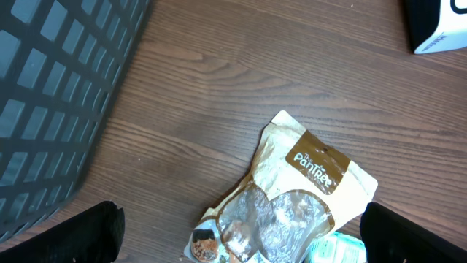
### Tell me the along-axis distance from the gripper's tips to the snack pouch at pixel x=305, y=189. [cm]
15.6 centimeters.

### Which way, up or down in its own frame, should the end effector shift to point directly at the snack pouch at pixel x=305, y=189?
Down.

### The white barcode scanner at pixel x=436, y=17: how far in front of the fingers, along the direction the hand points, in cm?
25.8 centimeters.

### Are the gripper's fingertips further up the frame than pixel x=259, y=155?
No.

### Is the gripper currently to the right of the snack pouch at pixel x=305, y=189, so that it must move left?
No.

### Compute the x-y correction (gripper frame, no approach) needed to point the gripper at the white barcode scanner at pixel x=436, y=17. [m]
Right: 0.254 meters; up: 0.072 meters.

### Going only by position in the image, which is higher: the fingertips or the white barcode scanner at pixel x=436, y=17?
The white barcode scanner at pixel x=436, y=17.

